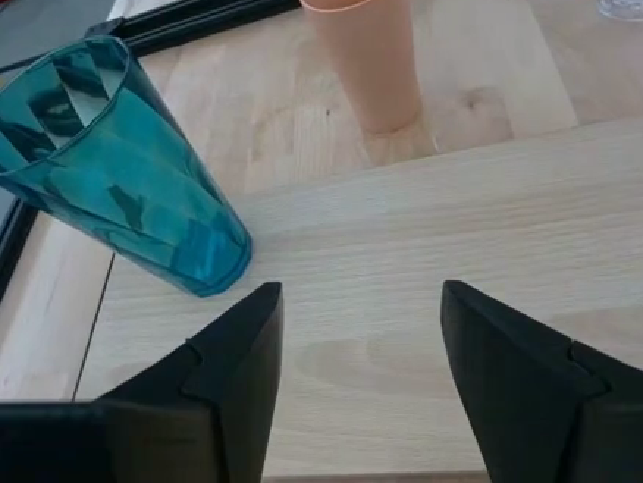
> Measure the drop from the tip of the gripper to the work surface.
The drop is 0.158 m.
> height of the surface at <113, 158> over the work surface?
It's 0.136 m up.
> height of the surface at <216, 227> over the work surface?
It's 0.050 m up.
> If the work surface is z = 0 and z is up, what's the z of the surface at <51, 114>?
Its height is 0.135 m.
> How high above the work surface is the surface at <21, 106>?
It's 0.147 m up.
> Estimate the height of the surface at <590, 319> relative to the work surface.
Its height is 0.000 m.
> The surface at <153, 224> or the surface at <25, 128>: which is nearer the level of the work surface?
It's the surface at <153, 224>.
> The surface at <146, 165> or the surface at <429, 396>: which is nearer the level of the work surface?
The surface at <429, 396> is lower.
